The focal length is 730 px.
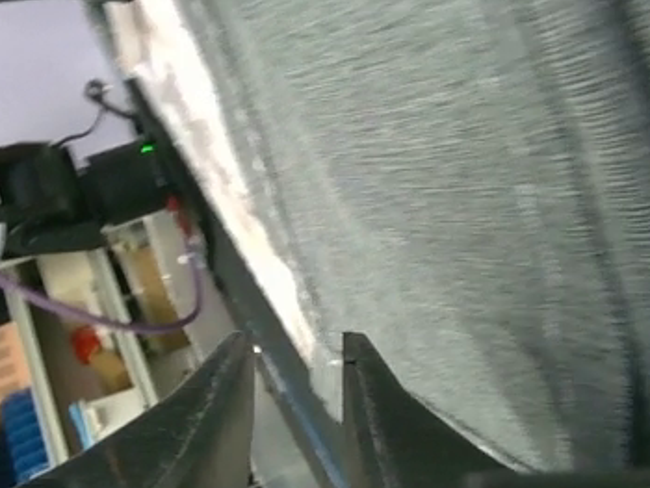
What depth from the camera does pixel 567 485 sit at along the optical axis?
33mm

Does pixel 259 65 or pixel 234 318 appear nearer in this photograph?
pixel 259 65

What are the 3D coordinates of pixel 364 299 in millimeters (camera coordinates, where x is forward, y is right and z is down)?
(251, 14, 19)

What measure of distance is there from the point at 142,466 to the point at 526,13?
0.095m

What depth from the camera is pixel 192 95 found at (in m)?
0.428

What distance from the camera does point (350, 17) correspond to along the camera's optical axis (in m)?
0.186

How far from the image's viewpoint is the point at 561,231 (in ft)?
0.453

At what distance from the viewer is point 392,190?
19.9 cm

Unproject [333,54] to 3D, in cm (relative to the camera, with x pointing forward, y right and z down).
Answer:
(20.1, 0.2, -5.2)

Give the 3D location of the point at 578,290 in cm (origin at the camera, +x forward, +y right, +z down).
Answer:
(13.8, 4.8, 0.9)

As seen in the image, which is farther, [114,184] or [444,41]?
[114,184]

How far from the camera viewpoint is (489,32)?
13.7 cm

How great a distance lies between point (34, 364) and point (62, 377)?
4.24 inches

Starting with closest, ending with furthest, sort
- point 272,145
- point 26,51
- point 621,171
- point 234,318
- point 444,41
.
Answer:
point 621,171 → point 444,41 → point 272,145 → point 234,318 → point 26,51

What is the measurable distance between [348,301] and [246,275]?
0.220m

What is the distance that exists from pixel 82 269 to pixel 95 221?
243.2cm

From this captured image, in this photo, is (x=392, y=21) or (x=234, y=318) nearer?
(x=392, y=21)

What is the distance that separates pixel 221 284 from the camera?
0.580 metres

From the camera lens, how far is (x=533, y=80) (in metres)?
0.130

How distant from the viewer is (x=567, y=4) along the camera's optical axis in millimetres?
107

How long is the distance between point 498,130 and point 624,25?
4.5cm

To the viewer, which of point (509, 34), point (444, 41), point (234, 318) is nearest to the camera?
point (509, 34)

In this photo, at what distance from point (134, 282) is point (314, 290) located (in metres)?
2.733
